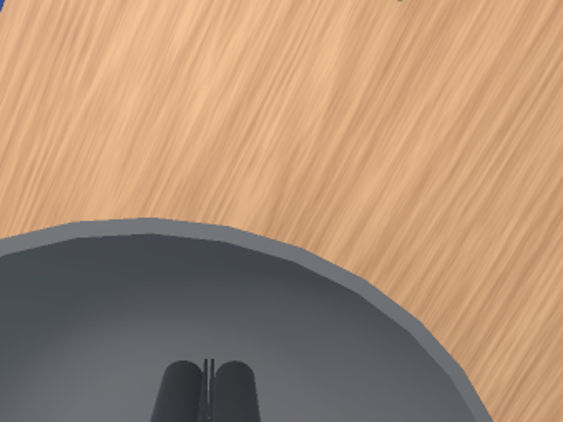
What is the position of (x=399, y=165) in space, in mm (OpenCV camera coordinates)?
(31, -12, 134)

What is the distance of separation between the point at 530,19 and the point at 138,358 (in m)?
0.13

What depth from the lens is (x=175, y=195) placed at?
0.415 ft

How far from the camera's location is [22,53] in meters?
0.12

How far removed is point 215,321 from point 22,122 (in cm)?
7.0

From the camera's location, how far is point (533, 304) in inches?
5.70

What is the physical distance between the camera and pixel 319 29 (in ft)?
0.41

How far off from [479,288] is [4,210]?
13.1 centimetres

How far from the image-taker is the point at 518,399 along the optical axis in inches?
5.86

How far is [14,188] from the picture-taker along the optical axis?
0.396 ft

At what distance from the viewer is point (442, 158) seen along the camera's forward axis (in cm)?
13.5

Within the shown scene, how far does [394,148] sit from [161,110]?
6.1cm

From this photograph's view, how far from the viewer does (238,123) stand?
126 mm

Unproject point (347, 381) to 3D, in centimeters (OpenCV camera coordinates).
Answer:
(1.7, 4.4, 12.4)
